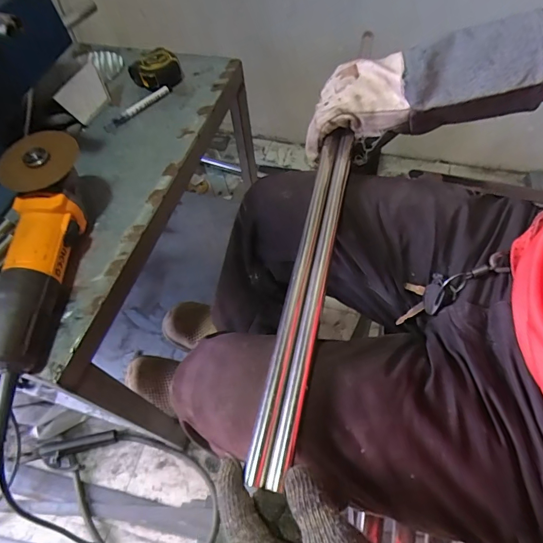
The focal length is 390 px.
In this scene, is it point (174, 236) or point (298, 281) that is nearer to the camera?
point (298, 281)

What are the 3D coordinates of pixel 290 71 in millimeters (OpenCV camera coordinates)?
(66, -704, 1373)

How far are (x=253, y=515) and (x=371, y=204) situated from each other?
0.331 metres

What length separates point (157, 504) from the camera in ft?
2.696

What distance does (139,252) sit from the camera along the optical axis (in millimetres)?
513

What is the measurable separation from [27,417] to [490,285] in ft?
3.276

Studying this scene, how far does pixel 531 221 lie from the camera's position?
429 mm

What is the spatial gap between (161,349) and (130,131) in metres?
0.457

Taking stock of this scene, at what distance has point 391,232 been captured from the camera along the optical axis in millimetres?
437

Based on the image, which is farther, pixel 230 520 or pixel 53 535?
pixel 53 535

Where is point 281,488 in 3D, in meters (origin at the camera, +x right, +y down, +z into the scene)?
(0.008, 0.163, 0.293)

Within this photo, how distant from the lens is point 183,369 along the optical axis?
380 millimetres

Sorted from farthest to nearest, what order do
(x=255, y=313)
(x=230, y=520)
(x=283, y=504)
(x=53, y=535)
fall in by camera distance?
(x=53, y=535), (x=255, y=313), (x=283, y=504), (x=230, y=520)

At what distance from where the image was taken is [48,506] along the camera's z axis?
32.35 inches

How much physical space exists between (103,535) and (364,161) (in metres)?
0.869

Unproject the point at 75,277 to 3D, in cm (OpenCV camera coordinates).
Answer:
(-24.7, 0.7, 49.2)

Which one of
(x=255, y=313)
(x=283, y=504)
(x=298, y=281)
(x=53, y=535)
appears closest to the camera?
(x=283, y=504)

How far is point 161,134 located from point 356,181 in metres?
0.335

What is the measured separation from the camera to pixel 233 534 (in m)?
0.268

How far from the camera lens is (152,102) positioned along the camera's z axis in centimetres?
66.1

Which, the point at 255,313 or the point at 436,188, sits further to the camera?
the point at 255,313

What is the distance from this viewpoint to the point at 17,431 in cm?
91.1

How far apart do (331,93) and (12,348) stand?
0.456 meters
